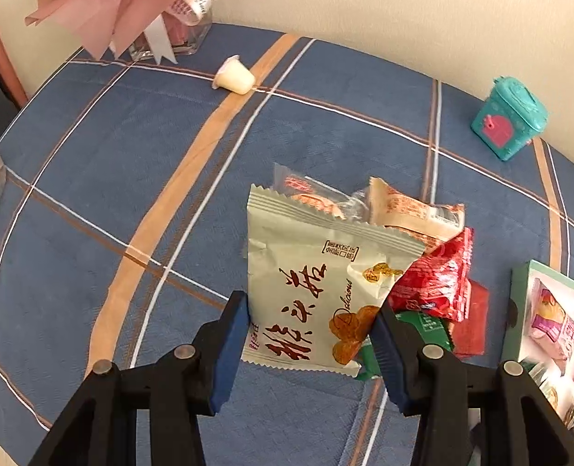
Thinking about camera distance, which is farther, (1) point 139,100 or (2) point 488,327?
(1) point 139,100

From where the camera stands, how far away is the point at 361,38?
35.6 centimetres

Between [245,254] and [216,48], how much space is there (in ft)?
1.003

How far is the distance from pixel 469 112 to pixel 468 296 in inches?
10.78

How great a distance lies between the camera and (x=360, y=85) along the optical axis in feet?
1.022

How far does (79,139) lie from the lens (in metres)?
0.267

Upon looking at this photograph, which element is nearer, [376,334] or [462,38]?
[376,334]

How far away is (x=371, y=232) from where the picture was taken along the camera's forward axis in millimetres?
94

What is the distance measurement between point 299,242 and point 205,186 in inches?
6.84

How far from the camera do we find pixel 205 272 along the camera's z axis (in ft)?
0.722

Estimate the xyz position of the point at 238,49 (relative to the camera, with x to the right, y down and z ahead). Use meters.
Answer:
(-0.073, -0.256, 0.336)

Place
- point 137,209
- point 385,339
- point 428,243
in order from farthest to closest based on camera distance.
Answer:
point 137,209
point 428,243
point 385,339

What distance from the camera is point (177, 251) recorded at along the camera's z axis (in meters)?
0.225

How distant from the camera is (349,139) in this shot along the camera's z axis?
0.275m

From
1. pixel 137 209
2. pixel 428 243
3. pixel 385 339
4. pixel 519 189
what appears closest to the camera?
pixel 385 339

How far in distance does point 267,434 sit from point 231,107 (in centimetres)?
31.1

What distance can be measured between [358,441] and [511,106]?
1.229ft

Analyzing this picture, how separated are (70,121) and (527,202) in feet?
1.978

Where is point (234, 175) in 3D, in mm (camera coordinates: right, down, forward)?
(-48, -52, 254)

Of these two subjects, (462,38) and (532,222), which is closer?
(532,222)

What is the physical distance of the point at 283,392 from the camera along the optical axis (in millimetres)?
189

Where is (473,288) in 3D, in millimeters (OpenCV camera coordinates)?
(155, 48, 199)

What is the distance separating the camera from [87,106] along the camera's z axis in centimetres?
28.9
